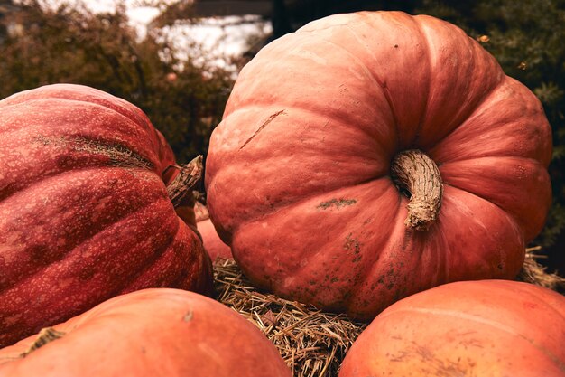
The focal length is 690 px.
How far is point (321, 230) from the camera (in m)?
0.947
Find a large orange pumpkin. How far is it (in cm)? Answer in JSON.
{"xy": [376, 164], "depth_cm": 98.3}
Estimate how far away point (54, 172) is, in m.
0.890
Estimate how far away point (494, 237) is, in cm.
98.0
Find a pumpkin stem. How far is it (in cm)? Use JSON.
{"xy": [419, 186], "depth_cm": 95.4}
